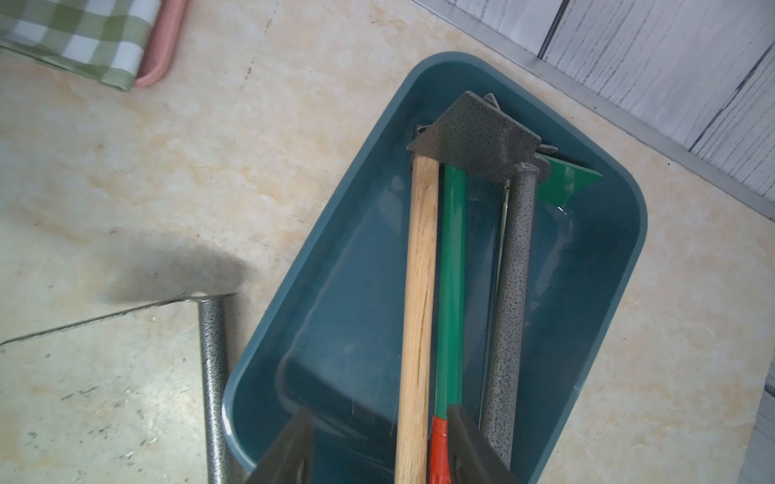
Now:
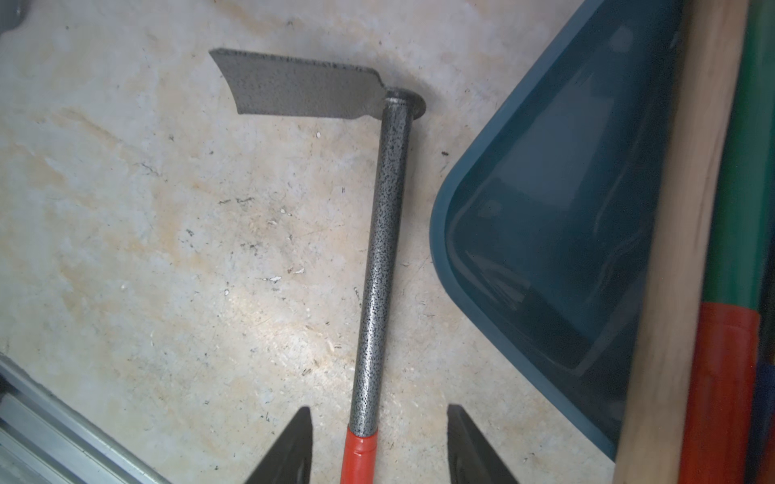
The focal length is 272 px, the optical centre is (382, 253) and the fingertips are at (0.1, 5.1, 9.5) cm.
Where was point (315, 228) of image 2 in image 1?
[162, 398]
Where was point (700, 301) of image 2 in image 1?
[427, 421]
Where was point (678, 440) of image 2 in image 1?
out of view
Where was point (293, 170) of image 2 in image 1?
[133, 353]
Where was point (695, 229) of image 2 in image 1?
[415, 369]
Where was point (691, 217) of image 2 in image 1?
[413, 360]
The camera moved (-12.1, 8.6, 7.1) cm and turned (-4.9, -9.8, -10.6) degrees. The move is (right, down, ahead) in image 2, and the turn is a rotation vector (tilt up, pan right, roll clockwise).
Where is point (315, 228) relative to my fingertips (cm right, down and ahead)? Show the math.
In image 1: (162, 398)
Lens distortion: small
Corrected for the turn = (162, 398) rotated by (4.9, 9.8, 10.6) degrees = (219, 323)
Shift in x = 219 - 315 = -96 px
Pixels from centre = 219 - 382 = -163 px
Depth = (focal length · move right - pixels from centre · move ahead) / shift = (272 · (-12.1) - (-163) · 7.1) / (-96) = (-3291.2 - (-1157.3)) / (-96) = -2133.9 / (-96) = 22.2 cm
Right of the camera = (x - centre x) · depth / focal length = (315 - 382) · 22.2 / 272 = -5.5 cm
Down from the camera = (y - centre y) · depth / focal length = (228 - 253) · 22.2 / 272 = -2.0 cm
Offset = (right, down, depth) - fingertips = (-5.5, -2.0, 22.2) - (0.1, 5.1, 9.5) = (-5.6, -7.1, 12.7) cm
Between the fingers? no
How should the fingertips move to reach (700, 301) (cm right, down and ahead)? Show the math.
In image 1: (427, 421)
Lens distortion: small
Corrected for the turn = (427, 421) rotated by (4.9, 9.8, 10.6) degrees = (443, 405)
Shift in x = 443 - 700 = -257 px
Pixels from centre = 443 - 382 = 61 px
Depth = (focal length · move right - pixels from centre · move ahead) / shift = (272 · (-12.1) - 61 · 7.1) / (-257) = (-3291.2 - 433.1) / (-257) = -3724.3 / (-257) = 14.5 cm
Right of the camera ≈ 17.1 cm
Down from the camera ≈ 2.4 cm
Offset = (right, down, depth) - fingertips = (17.1, 2.4, 14.5) - (0.1, 5.1, 9.5) = (17.0, -2.7, 5.0) cm
Between the fingers? no
